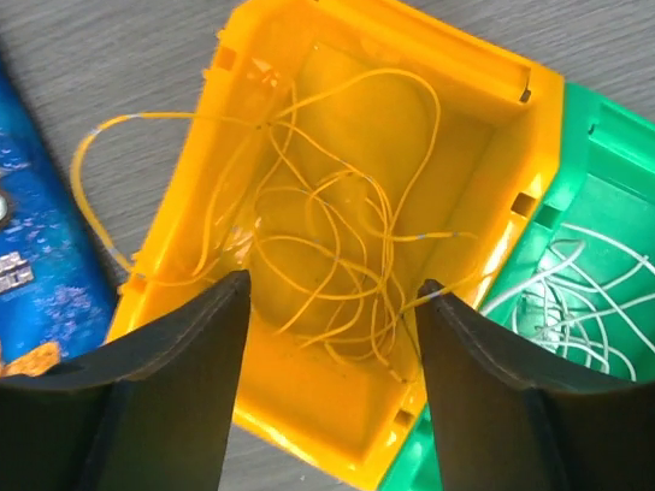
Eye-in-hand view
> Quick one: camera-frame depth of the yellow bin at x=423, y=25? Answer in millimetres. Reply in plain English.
Roughly 185 millimeters.
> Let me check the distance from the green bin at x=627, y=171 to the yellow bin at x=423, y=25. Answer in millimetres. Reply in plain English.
approx 107 millimeters
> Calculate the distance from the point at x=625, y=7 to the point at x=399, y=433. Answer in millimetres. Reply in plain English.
Roughly 217 millimeters in a straight line.
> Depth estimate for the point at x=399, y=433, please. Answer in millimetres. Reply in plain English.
Close to 177 millimeters.
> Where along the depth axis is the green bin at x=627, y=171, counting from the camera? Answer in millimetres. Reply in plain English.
Somewhere near 195 millimeters.
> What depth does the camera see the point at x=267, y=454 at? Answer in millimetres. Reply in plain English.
Its depth is about 273 millimeters.
